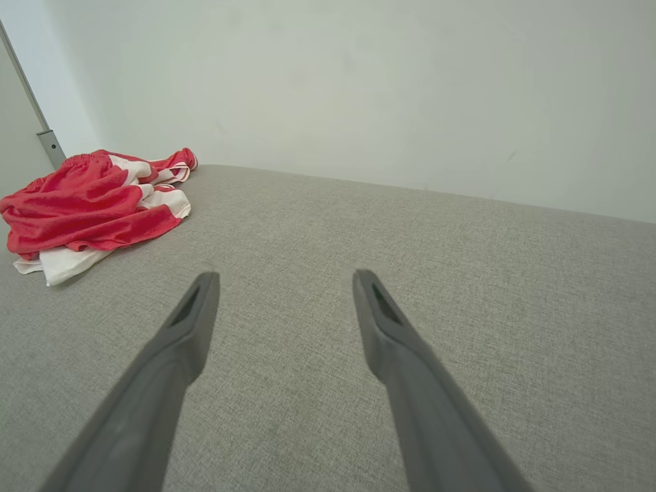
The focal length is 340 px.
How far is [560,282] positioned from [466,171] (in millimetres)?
360

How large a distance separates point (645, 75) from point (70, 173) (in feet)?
2.328

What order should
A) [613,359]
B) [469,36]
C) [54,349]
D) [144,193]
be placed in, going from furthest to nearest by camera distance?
[469,36]
[144,193]
[54,349]
[613,359]

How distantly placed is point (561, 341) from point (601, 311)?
0.141 feet

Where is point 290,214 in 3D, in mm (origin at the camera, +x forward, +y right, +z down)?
(364, -42, -34)

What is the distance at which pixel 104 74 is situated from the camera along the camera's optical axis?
85.4 centimetres

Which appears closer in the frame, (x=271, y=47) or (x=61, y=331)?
(x=61, y=331)

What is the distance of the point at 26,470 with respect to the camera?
0.544 ft

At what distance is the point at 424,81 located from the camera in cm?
54.2

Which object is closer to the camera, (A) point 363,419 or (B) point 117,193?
(A) point 363,419

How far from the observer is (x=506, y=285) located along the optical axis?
0.820ft

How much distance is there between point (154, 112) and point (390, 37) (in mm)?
615

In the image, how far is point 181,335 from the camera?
79 mm

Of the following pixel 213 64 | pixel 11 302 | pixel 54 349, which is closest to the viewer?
pixel 54 349

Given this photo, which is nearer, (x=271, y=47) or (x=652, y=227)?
(x=652, y=227)

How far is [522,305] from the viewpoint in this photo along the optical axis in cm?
23.4

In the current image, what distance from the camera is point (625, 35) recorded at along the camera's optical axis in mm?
421

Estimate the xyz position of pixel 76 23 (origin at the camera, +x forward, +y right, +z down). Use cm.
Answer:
(81.5, -64.1, -57.2)

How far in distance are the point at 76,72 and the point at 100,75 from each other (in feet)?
0.376

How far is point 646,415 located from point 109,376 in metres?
0.313

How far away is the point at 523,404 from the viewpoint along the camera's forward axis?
0.577 feet

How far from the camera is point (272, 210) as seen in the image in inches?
14.85

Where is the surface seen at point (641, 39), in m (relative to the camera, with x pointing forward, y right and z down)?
(0.416, 0.367, -0.242)
